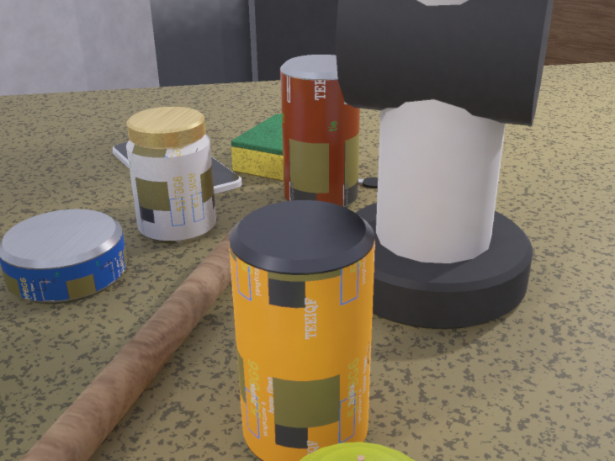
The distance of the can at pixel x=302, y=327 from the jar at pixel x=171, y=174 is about 25.8 centimeters.
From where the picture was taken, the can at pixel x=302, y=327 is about 30.2 centimeters away.
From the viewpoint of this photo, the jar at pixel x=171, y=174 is 52.5 centimeters away.
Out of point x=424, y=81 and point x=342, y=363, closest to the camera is point x=342, y=363.
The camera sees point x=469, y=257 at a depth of 46.1 centimeters.
